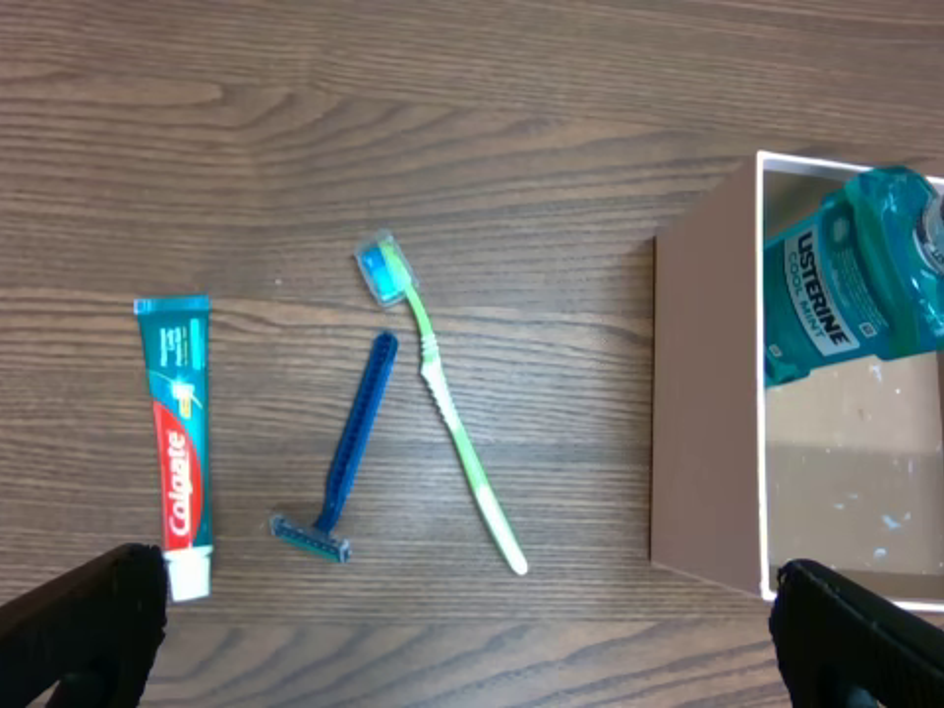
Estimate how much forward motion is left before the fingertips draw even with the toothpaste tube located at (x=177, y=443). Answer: 17.7 cm
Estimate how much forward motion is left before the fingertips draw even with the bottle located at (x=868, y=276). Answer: 16.7 cm
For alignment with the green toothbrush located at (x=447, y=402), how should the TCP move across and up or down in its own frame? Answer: 1.0 cm to the left and 9.5 cm down
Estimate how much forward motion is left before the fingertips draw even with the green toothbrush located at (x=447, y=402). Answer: 21.6 cm
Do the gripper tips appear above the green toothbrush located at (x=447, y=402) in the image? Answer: No
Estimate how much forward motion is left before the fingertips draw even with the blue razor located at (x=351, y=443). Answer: 19.7 cm
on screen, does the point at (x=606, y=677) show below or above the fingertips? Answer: Below
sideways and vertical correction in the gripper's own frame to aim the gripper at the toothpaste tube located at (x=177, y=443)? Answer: 13.3 cm to the left and 9.4 cm down
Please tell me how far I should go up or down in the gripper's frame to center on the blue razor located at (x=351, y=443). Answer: 10.8 cm down
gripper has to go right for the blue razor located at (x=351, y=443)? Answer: No
